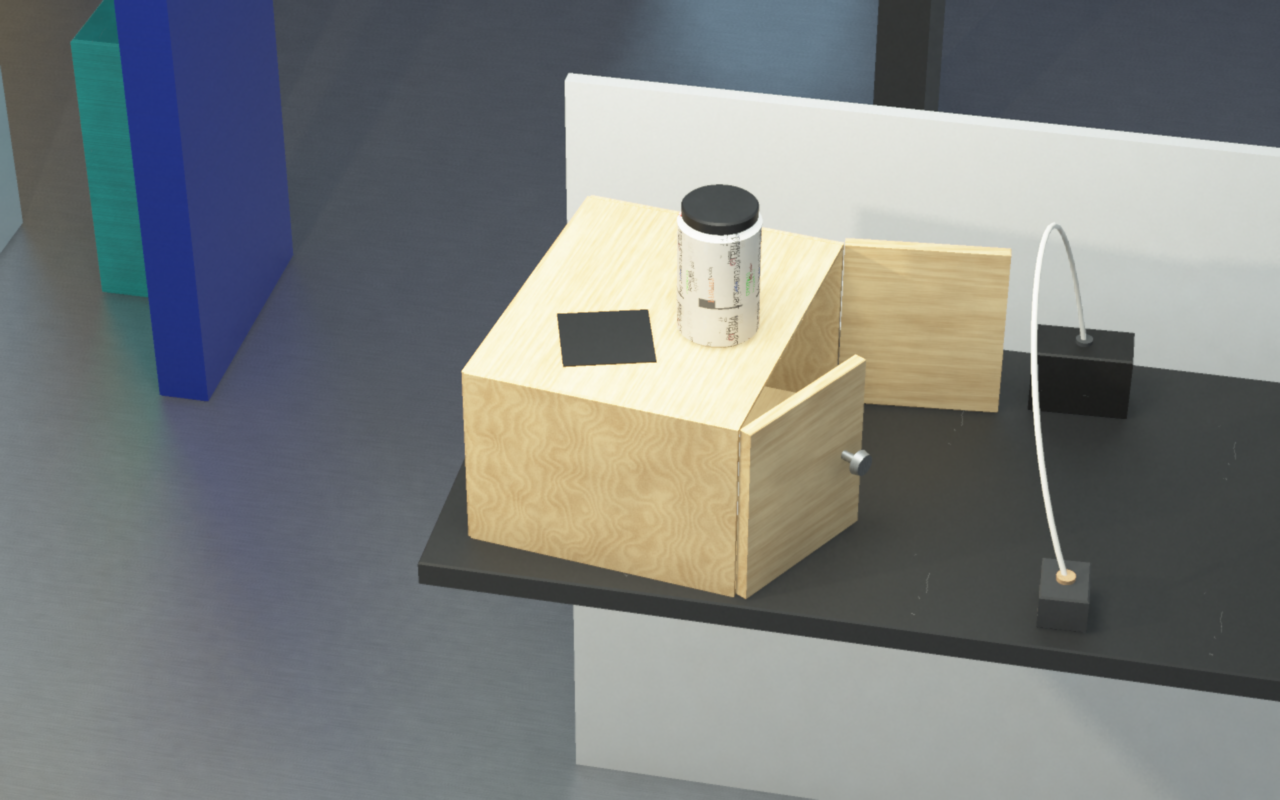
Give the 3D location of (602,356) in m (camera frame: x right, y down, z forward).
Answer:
(-0.038, -0.045, 2.974)

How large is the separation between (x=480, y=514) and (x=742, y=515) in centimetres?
29.7

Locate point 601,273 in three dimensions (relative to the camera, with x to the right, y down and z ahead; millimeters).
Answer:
(-41, -135, 3106)

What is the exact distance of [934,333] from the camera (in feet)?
10.519

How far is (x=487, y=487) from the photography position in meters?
3.028

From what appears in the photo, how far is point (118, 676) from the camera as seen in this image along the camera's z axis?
4.317 meters

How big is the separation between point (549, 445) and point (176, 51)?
177.8 centimetres

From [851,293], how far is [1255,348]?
0.619 metres

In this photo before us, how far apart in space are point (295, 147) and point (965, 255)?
2.659 m

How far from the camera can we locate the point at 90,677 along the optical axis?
14.158 feet

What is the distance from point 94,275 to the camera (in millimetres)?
5211

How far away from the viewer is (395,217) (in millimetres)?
5372

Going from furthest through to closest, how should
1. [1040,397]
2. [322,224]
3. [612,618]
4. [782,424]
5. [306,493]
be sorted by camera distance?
[322,224] > [306,493] > [612,618] > [1040,397] > [782,424]

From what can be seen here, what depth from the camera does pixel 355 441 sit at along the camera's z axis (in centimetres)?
480.0

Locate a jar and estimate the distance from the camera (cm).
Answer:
(718, 266), 292.6 cm

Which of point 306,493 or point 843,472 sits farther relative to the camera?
point 306,493

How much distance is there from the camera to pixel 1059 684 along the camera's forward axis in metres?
3.891

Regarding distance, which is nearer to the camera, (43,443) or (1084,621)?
(1084,621)
